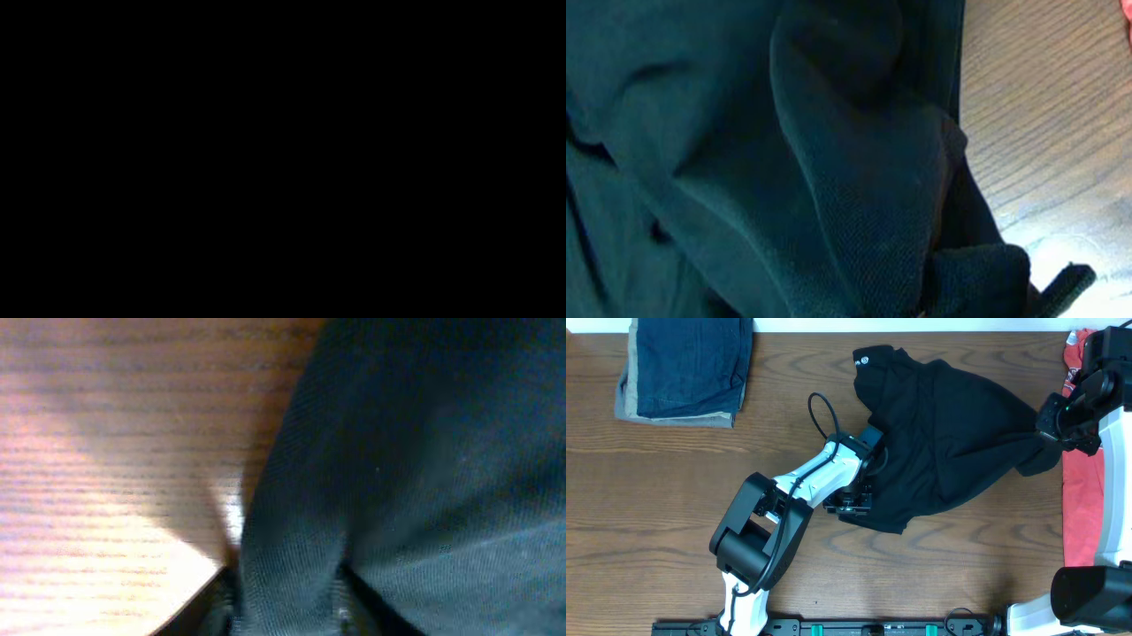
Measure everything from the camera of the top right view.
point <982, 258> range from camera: 0.133 meters
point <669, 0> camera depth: 0.318 meters
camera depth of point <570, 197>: 0.351 meters
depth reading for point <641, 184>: 0.335 meters
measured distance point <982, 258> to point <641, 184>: 0.260 meters
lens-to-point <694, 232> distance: 0.330 meters
